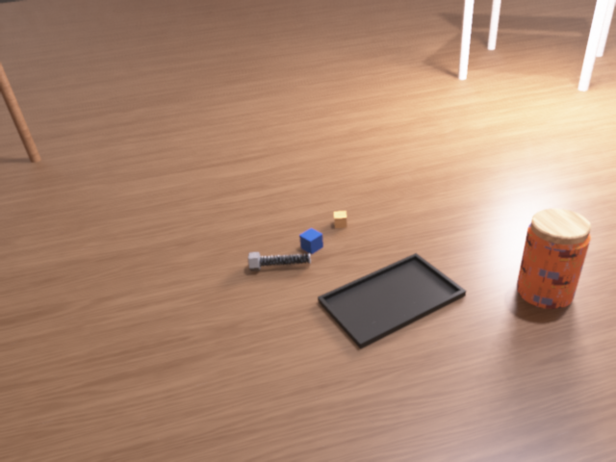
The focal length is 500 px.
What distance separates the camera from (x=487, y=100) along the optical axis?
1.554 m

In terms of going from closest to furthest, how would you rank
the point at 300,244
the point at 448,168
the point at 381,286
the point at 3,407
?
the point at 3,407 < the point at 381,286 < the point at 300,244 < the point at 448,168

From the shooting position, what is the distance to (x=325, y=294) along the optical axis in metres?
0.858

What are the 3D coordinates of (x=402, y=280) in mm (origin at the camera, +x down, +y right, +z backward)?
(87, 167, -885)

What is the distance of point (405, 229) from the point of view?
3.341 feet

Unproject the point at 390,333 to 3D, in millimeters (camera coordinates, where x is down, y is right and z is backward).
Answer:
(160, 128, -785)

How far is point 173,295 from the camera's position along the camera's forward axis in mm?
906

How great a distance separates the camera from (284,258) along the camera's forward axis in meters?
0.936

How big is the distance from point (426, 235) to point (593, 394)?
0.413 m

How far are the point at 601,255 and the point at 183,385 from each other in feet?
2.455

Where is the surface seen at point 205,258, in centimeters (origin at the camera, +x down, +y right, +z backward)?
(5.4, -20.2, -99.3)

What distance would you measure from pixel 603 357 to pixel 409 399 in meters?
0.288

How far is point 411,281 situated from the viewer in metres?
0.881

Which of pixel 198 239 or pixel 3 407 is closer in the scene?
pixel 3 407

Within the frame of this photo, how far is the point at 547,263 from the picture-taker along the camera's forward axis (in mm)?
754

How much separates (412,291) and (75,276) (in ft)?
2.102

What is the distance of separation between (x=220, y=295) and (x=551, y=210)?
1.856ft

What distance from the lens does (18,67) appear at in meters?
2.370

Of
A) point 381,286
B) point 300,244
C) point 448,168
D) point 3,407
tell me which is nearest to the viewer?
point 3,407

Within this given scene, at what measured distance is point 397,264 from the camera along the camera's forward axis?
0.910 meters

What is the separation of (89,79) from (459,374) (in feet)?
6.514

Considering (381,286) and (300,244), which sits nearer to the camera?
(381,286)

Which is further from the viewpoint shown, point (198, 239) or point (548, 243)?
point (198, 239)
